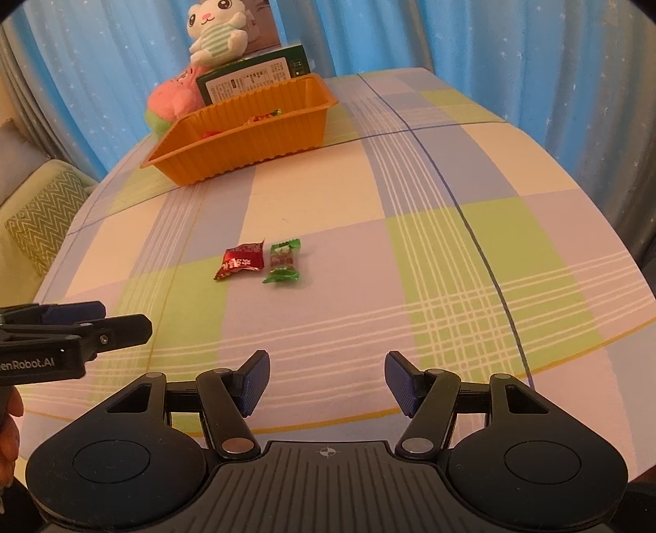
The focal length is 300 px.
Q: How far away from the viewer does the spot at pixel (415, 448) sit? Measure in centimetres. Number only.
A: 5.6
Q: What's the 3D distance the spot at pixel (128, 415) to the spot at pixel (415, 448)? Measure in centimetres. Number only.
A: 6.8
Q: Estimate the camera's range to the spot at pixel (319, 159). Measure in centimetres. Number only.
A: 36.7
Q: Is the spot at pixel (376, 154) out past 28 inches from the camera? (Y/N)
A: N
